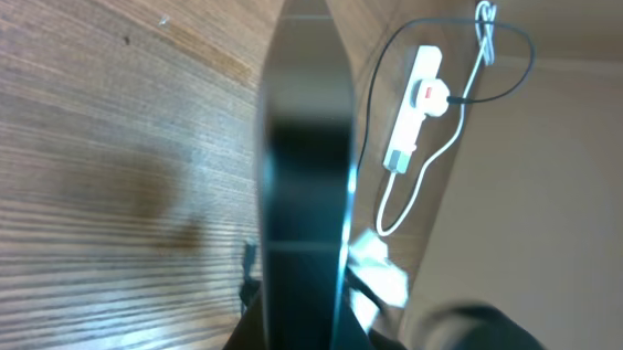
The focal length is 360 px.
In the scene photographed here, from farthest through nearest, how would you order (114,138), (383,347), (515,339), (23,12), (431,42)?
(431,42) > (383,347) > (114,138) > (515,339) > (23,12)

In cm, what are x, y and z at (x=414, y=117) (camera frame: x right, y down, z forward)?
(16.2, -9.0, 56.7)

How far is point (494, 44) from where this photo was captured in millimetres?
882

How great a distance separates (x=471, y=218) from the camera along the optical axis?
89.1 centimetres

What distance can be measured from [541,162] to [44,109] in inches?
36.93

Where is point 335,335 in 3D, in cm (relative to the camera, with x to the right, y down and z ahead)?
(0.4, 2.8, 6.3)

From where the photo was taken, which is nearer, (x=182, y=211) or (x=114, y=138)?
(x=114, y=138)

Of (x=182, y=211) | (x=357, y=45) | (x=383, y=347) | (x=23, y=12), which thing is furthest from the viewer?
(x=357, y=45)

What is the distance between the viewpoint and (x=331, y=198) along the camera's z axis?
0.048 metres

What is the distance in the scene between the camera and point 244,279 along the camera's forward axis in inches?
14.55

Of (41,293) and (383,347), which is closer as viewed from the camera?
(41,293)

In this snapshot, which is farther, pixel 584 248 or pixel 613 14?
pixel 584 248

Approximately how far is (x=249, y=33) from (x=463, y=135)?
2.585 feet

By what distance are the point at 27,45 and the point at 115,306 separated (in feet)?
0.600

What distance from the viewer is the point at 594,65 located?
2.701ft

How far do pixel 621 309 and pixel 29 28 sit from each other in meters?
0.997

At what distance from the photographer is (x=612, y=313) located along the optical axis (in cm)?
73.0

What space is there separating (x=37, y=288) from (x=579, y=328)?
3.062 feet

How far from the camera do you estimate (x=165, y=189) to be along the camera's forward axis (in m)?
0.266

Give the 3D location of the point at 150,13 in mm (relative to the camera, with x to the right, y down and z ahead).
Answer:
(-103, -103, 224)

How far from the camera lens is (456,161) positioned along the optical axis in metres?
0.935

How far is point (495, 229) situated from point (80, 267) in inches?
34.05

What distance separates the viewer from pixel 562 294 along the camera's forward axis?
77.4 cm
